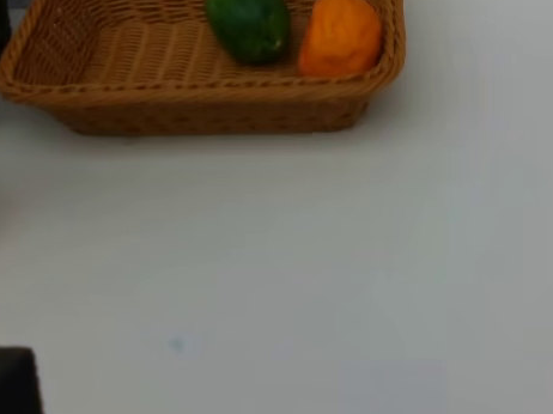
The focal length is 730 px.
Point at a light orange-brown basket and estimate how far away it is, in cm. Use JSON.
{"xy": [114, 50], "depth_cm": 66.6}
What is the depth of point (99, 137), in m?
0.591
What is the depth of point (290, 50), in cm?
64.8
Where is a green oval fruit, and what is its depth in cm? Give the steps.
Position in the image: (249, 17)
Edge pixels: (216, 35), (284, 1)
Apparent span = √((284 − 216)² + (35 − 1)²) = 76 px
Physical span ≈ 6.4 cm
Depth = focal length × physical span / apparent span = 730 × 6.4 / 76 = 61.5 cm
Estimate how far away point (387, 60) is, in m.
0.534
